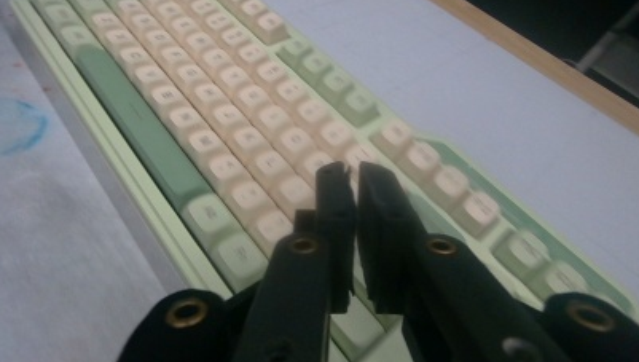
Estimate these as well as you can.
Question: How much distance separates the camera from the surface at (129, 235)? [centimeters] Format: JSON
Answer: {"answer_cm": 16.5}

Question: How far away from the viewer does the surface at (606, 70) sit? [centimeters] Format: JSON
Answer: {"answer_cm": 124.4}

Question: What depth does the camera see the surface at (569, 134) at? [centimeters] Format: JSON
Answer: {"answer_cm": 27.8}

